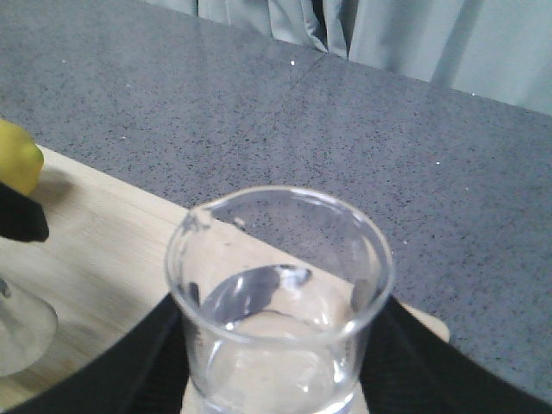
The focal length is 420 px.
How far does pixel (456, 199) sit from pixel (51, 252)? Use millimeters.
315 mm
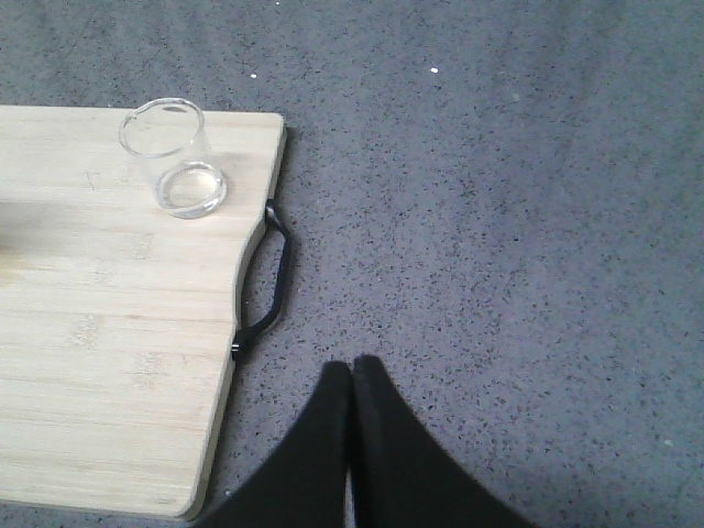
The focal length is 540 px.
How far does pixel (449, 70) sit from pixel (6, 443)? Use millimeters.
401 mm
